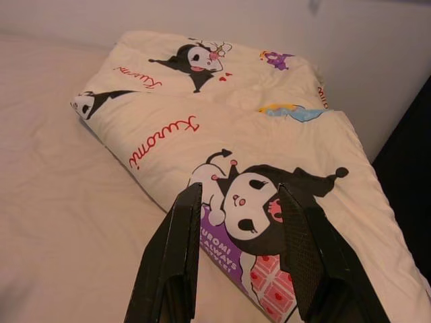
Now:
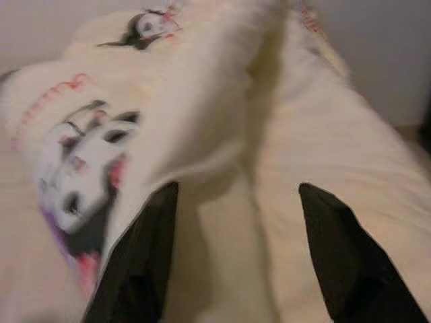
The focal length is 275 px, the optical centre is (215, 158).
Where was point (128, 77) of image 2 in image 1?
[233, 133]
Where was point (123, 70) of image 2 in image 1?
[224, 123]
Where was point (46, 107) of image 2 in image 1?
[177, 142]
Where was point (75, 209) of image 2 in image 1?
[248, 231]
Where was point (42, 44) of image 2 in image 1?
[81, 32]
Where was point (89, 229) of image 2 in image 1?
[264, 244]
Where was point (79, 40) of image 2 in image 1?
[126, 45]
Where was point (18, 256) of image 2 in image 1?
hidden
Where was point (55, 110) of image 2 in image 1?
[189, 148]
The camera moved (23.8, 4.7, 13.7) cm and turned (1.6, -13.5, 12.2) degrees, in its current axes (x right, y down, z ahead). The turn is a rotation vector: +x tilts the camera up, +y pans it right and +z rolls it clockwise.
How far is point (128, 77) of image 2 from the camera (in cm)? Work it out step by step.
Match in image 1: (233, 133)
Lens distortion: small
Corrected for the turn = (233, 133) rotated by (-1.6, 13.5, -12.2) degrees = (294, 129)
Parallax in x = 294 - 128 = 166 px
Pixels from centre = 294 - 215 = 79 px
Depth = (focal length * move right - pixels from centre * move ahead) / parallax = (275 * 23.8 - 79 * 13.7) / 166 = (6545 - 1082.3) / 166 = 5462.7 / 166 = 32.9 cm
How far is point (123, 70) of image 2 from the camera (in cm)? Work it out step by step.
Match in image 1: (224, 123)
Lens distortion: small
Corrected for the turn = (224, 123) rotated by (-1.6, 13.5, -12.2) degrees = (283, 122)
Parallax in x = 283 - 123 = 160 px
Pixels from centre = 283 - 215 = 68 px
Depth = (focal length * move right - pixels from centre * move ahead) / parallax = (275 * 23.8 - 68 * 13.7) / 160 = (6545 - 931.6) / 160 = 5613.4 / 160 = 35.1 cm
